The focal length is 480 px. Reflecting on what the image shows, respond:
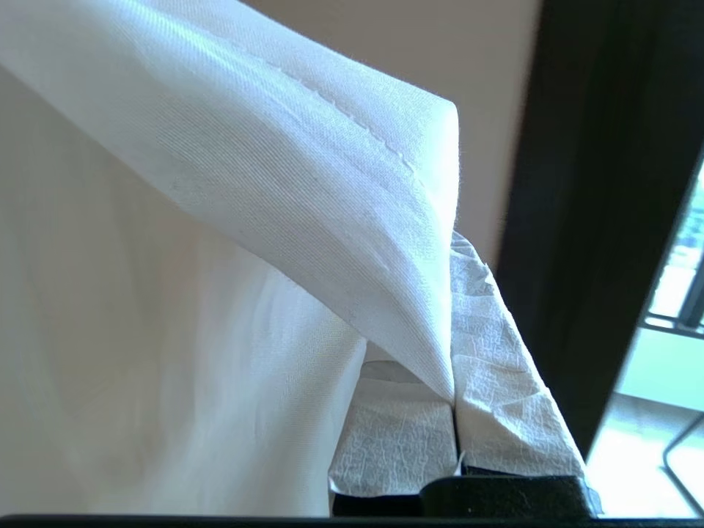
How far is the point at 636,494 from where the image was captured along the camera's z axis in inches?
58.79

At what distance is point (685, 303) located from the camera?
174.5cm

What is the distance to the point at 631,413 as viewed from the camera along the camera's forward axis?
5.781 ft

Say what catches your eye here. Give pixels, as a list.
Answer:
- white sheer [332,204]

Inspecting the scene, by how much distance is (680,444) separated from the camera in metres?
1.626
